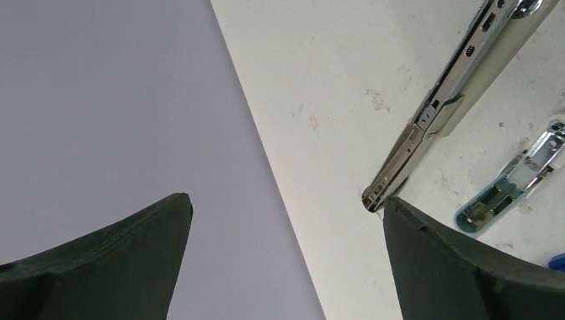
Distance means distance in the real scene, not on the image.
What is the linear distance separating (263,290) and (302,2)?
502 mm

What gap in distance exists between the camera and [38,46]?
0.573 m

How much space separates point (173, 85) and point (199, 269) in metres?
0.329

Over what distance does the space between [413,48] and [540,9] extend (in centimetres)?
11.4

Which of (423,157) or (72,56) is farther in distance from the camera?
(72,56)

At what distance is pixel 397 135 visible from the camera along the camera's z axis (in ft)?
1.266

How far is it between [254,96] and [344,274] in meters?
0.350

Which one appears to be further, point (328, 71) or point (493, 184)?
point (328, 71)

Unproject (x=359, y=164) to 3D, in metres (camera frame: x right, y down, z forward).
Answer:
(0.099, 0.006, 0.462)

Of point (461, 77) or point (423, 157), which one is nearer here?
point (461, 77)

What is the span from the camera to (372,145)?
0.427 m

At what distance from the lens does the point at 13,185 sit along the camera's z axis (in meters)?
0.539

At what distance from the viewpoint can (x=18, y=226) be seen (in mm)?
535

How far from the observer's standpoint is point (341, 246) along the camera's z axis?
0.574 metres

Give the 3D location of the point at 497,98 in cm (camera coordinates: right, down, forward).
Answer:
(16.8, -4.8, 27.6)

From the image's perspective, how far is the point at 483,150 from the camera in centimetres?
30.1

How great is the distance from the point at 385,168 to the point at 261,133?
360mm

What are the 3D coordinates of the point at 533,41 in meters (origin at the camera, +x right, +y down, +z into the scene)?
(0.172, -0.081, 0.240)

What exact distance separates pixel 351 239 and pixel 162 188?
0.328 metres

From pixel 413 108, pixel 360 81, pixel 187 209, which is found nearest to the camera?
pixel 187 209

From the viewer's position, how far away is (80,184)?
0.576m

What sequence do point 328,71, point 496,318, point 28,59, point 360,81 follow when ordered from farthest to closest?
point 28,59 > point 328,71 > point 360,81 > point 496,318

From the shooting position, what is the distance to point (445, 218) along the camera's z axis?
0.365m
